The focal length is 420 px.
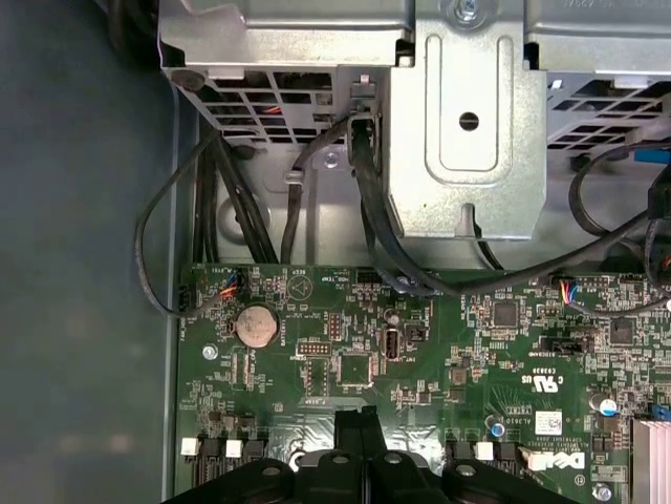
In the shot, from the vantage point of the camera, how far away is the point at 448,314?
20.6cm

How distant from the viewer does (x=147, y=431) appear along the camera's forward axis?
0.600 feet

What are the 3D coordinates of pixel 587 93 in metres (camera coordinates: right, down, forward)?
(0.090, -0.057, 0.145)

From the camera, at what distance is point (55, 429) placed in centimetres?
12.2

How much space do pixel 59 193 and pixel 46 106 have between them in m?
0.025

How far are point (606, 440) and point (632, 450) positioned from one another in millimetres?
15

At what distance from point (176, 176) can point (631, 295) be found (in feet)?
0.741

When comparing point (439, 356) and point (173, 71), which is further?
point (439, 356)

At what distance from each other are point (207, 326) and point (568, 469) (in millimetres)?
193

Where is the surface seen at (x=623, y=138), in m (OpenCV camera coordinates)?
(0.135, -0.055, 0.191)

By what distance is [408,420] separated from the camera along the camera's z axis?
205 millimetres

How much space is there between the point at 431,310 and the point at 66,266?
155mm

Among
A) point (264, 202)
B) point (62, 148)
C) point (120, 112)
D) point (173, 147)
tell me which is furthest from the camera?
point (264, 202)

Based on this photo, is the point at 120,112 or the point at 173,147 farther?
the point at 173,147

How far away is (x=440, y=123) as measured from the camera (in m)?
0.127

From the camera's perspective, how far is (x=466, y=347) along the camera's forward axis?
206 mm

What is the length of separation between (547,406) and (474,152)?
14.6 cm

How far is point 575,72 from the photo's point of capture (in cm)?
13.0

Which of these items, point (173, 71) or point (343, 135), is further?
point (343, 135)

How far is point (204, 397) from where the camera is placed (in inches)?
8.15

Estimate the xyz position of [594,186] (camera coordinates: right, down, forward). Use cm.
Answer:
(14.1, -3.8, 22.2)

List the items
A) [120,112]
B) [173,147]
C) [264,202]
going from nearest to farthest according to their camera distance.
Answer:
[120,112] < [173,147] < [264,202]

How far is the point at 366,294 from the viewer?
20.7 centimetres
